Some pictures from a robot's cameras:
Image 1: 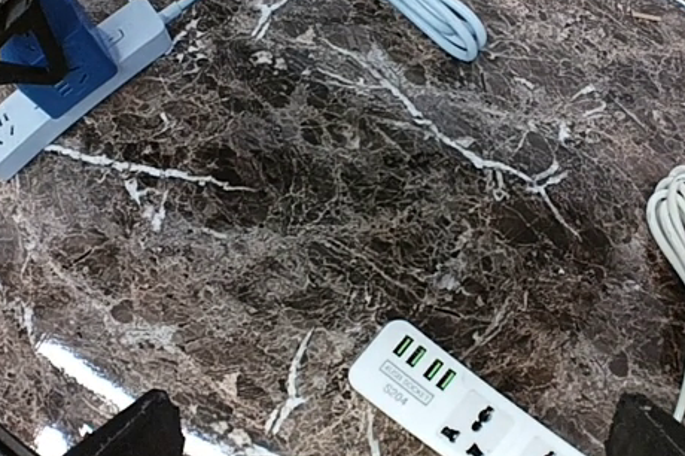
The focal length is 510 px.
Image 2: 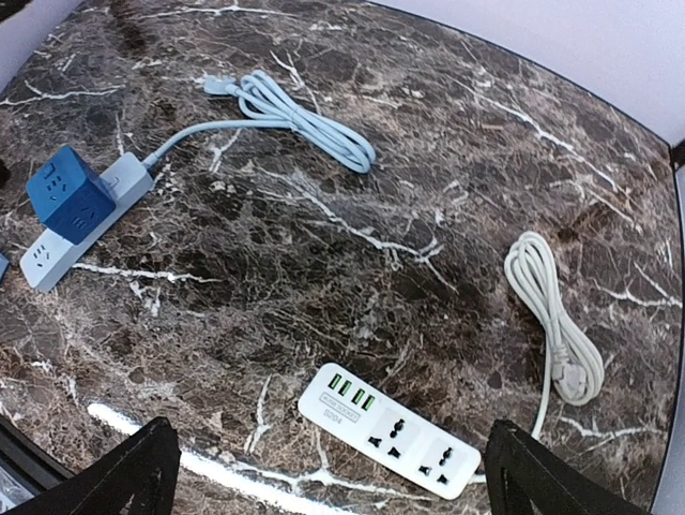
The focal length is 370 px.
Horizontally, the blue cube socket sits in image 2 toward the left.
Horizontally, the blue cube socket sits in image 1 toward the left.
